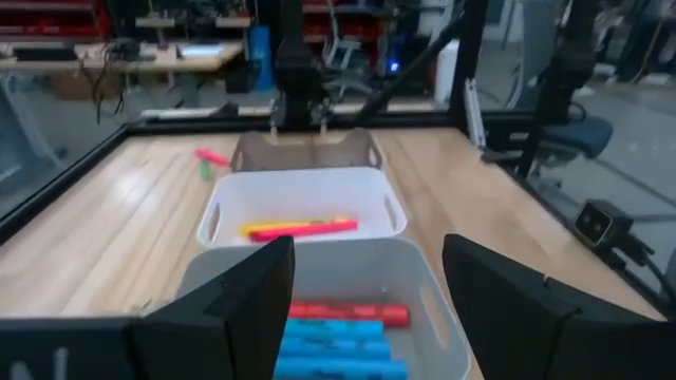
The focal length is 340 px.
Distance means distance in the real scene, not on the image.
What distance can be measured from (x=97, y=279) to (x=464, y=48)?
72.9cm

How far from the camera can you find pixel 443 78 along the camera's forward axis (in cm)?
345.0

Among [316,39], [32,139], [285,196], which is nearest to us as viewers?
[285,196]

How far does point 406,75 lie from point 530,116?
12.75 inches

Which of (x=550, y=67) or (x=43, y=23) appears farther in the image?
(x=43, y=23)

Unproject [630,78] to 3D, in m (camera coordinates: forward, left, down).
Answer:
(4.273, -3.656, -1.450)

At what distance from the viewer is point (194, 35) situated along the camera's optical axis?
384.4 cm

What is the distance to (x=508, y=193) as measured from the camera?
534mm

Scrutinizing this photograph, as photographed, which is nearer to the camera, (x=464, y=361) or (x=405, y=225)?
(x=464, y=361)

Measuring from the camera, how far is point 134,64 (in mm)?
1790

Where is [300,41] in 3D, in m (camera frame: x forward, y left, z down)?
(0.668, 0.079, -0.297)

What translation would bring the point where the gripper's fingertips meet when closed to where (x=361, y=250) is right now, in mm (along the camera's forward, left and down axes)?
(203, -9, 33)

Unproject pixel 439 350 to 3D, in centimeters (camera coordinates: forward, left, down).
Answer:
(25.1, -7.3, 11.6)

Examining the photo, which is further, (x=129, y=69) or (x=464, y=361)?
(x=129, y=69)

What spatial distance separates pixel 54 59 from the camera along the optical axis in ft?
5.832

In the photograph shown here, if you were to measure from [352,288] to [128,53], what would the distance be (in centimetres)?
207.5

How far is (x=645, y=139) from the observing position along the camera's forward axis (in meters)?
2.924

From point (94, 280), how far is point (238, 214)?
6.37 inches

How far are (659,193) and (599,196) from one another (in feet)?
1.344

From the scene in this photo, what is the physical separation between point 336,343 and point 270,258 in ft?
0.729

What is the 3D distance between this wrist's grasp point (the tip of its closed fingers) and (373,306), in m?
0.226

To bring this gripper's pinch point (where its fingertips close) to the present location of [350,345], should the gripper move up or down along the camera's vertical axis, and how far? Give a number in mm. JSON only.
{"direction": "down", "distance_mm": 106}

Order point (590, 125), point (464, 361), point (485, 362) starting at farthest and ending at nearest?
point (590, 125), point (464, 361), point (485, 362)

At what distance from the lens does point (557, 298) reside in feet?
0.213

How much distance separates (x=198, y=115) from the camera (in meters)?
0.802

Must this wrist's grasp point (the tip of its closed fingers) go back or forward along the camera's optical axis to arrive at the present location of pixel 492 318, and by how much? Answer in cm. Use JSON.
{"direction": "back", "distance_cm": 3.1}

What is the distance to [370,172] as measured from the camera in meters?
0.421
